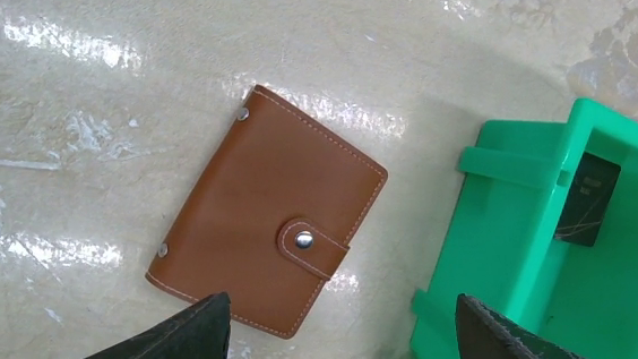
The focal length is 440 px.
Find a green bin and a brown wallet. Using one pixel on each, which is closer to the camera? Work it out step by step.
Green bin: at (603, 299), depth ≈ 27.3 cm
Brown wallet: at (269, 219), depth ≈ 21.1 cm
Depths: 21.1 < 27.3
Closer to the camera: brown wallet
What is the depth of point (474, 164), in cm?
24.7
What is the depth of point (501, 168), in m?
0.23
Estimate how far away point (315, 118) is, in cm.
22.5
